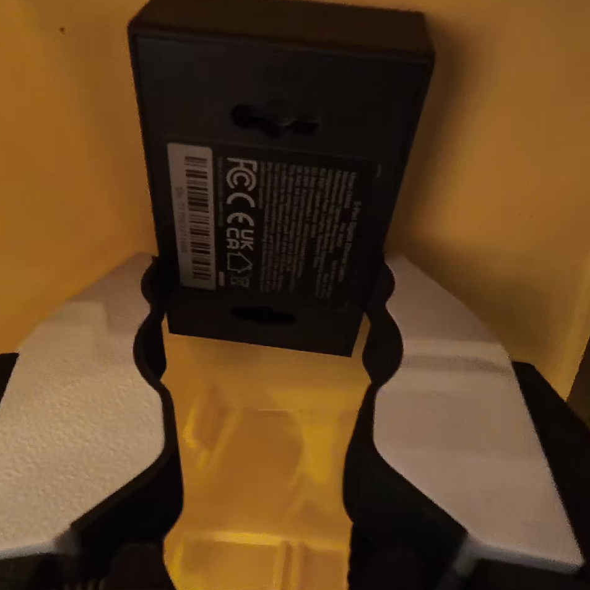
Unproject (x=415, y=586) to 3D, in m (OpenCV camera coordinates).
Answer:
(0.014, 0.033, 0.058)

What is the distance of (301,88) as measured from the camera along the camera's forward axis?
89mm

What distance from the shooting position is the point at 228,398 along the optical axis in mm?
205

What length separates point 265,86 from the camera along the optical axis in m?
0.089

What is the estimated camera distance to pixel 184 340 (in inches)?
7.08

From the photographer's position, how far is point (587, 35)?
0.328ft

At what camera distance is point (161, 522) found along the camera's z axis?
0.240ft

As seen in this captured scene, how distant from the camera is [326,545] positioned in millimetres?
172

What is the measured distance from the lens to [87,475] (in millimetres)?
68

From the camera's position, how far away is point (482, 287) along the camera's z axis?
144 millimetres
